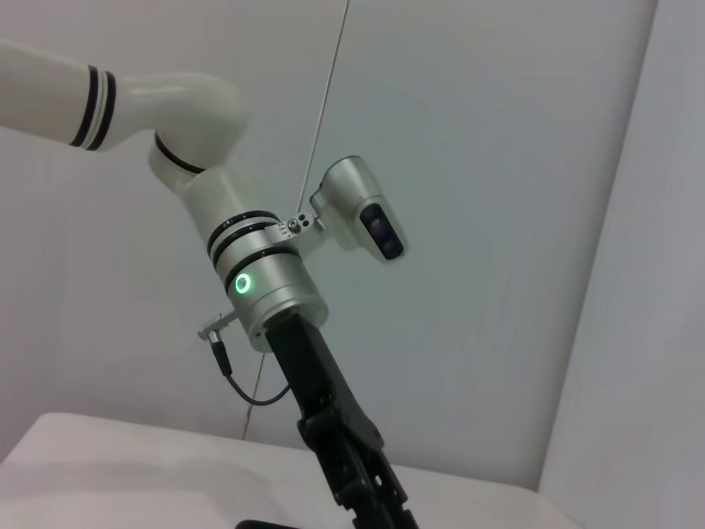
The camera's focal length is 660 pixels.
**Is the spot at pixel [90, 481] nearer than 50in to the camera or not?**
yes

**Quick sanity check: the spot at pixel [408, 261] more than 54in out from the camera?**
no

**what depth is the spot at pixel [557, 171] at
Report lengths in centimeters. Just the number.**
82.1

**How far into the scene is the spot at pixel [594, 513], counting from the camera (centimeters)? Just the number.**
72.1

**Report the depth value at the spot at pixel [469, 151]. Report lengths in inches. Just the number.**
31.0

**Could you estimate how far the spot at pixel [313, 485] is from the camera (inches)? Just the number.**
26.5

